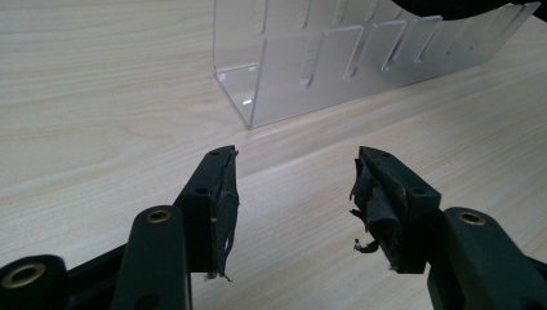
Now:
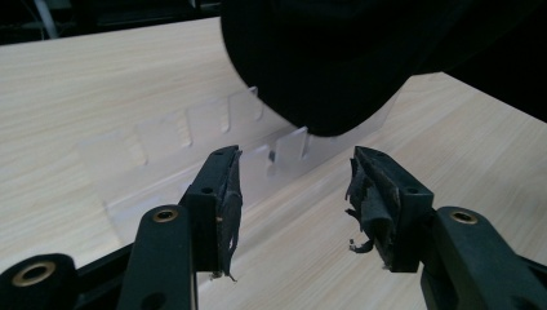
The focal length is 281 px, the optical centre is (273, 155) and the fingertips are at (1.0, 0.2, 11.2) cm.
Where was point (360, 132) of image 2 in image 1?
[458, 63]
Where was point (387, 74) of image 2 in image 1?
out of view
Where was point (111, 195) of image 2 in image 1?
[222, 63]
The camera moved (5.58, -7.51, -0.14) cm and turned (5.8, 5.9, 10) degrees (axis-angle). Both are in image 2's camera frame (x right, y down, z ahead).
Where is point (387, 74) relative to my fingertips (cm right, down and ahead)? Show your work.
In image 1: out of view, so can't triangulate
Estimated depth ≈ 16.1 cm
Right of the camera = (x − centre x) × depth / focal length = (387 − 273) × 16.1 / 281 = 6.5 cm
Down from the camera = (y − centre y) × depth / focal length = (74 − 155) × 16.1 / 281 = -4.6 cm
From the fingertips = (right, down, depth) − fingertips = (6.5, -4.6, 16.1) − (1.0, 0.2, 11.2) = (5.5, -4.8, 4.9) cm
If I closed now, would that point be between the fingertips? no
